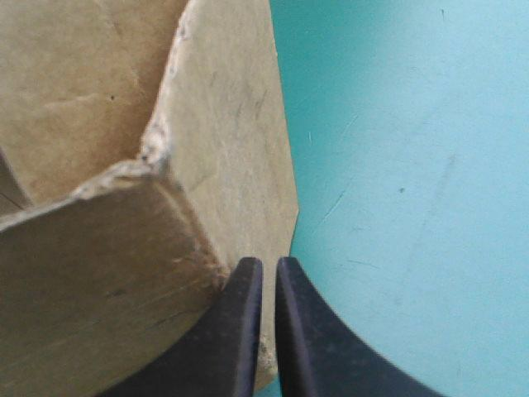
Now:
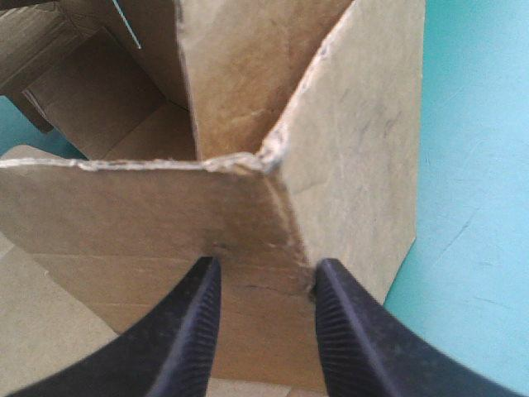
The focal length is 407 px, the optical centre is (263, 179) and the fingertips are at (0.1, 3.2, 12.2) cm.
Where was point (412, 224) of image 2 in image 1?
[294, 198]
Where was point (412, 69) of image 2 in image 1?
[267, 48]
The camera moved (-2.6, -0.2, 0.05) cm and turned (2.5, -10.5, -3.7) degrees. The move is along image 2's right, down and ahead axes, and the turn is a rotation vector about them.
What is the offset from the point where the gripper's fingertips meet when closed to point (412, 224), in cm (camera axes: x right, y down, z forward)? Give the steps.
Same point in image 1: (294, 198)
Lens distortion: small
Corrected for the turn = (294, 198) rotated by (-2.5, 10.5, 3.7) degrees = (369, 221)
Shift in x = 369 - 412 = -43 px
Pixels from centre = 369 - 263 = 106 px
Depth = (focal length * move right - pixels from centre * move ahead) / shift = (407 * (-2.6) - 106 * 0.05) / (-43) = (-1058.2 - 5.3) / (-43) = -1063.5 / (-43) = 24.7 cm
Right of the camera = (x - centre x) * depth / focal length = (412 - 263) * 24.7 / 407 = 9.0 cm
Down from the camera = (y - centre y) * depth / focal length = (224 - 179) * 24.7 / 407 = 2.7 cm
From the fingertips = (right, down, depth) - fingertips = (9.0, 2.7, 24.7) - (0.1, 3.2, 12.2) = (8.9, -0.5, 12.5) cm
Between the fingers? no
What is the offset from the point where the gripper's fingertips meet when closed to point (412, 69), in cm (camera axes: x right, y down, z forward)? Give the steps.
Same point in image 1: (267, 48)
Lens distortion: small
Corrected for the turn = (267, 48) rotated by (-2.5, 10.5, 3.7) degrees = (350, 68)
Shift in x = 350 - 412 = -62 px
Pixels from centre = 350 - 263 = 87 px
Depth = (focal length * move right - pixels from centre * move ahead) / shift = (407 * (-2.6) - 87 * 0.05) / (-62) = (-1058.2 - 4.35) / (-62) = -1062.55 / (-62) = 17.1 cm
Right of the camera = (x - centre x) * depth / focal length = (412 - 263) * 17.1 / 407 = 6.3 cm
Down from the camera = (y - centre y) * depth / focal length = (69 - 179) * 17.1 / 407 = -4.6 cm
From the fingertips = (right, down, depth) - fingertips = (6.3, -4.6, 17.1) - (0.1, 3.2, 12.2) = (6.2, -7.8, 4.9) cm
Between the fingers? no
